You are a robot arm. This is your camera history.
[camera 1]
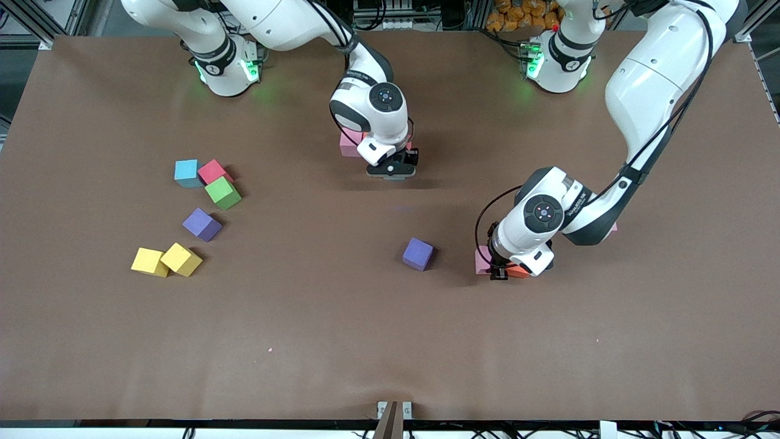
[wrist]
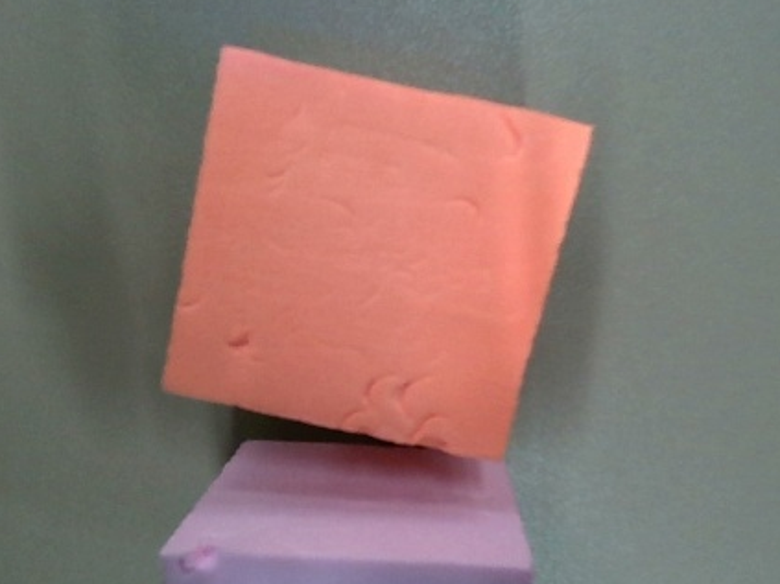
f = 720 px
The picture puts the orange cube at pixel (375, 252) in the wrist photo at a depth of 119 mm.
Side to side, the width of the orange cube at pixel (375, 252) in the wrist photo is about 61 mm.
